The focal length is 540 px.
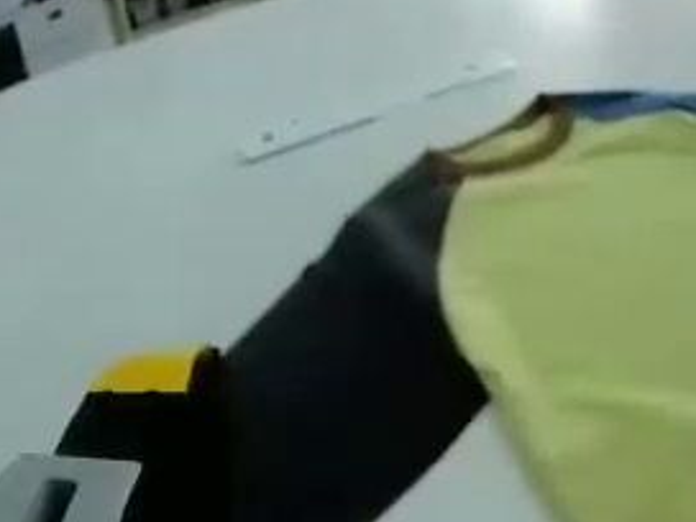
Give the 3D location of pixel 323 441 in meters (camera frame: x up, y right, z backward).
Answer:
(-0.087, -0.017, -0.255)

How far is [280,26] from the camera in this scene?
2.574 ft

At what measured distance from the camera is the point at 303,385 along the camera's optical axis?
0.281m

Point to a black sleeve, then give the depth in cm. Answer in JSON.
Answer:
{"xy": [333, 367], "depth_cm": 28.6}

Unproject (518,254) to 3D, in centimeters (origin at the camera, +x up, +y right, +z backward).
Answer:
(0.3, 10.1, -31.4)

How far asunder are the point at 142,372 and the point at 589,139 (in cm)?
37.6

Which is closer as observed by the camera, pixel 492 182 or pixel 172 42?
pixel 492 182

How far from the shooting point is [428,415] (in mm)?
253

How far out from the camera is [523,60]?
1.746 ft

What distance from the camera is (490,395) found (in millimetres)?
253

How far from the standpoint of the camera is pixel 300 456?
25.1cm

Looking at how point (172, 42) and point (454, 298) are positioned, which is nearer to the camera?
point (454, 298)

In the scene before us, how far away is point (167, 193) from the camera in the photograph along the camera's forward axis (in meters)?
0.463

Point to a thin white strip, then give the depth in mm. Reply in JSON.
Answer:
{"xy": [372, 113], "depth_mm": 498}

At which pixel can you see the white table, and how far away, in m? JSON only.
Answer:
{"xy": [75, 188], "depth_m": 0.507}

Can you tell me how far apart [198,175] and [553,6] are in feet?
1.758

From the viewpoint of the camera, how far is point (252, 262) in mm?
371

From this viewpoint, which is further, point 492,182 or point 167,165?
point 167,165

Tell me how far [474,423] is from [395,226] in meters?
0.157

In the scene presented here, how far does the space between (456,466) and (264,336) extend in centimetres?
13.2
